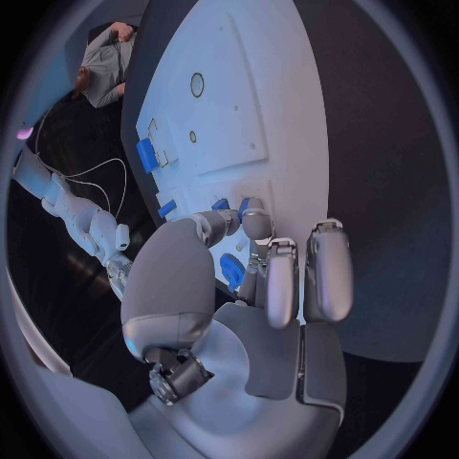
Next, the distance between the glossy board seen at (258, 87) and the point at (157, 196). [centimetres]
Approximately 32.7 centimeters.
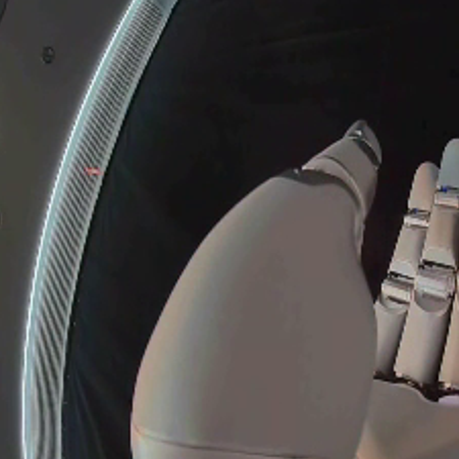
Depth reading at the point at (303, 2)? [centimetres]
Approximately 82.6 centimeters.
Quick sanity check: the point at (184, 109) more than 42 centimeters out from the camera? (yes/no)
Yes.
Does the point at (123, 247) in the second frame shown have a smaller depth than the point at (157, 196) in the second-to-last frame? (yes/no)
No.
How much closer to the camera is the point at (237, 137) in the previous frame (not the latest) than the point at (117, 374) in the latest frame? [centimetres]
80.1 centimeters.
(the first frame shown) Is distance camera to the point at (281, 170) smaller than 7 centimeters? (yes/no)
No.
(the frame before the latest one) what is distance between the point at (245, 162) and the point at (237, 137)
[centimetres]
Approximately 2.0 centimeters.
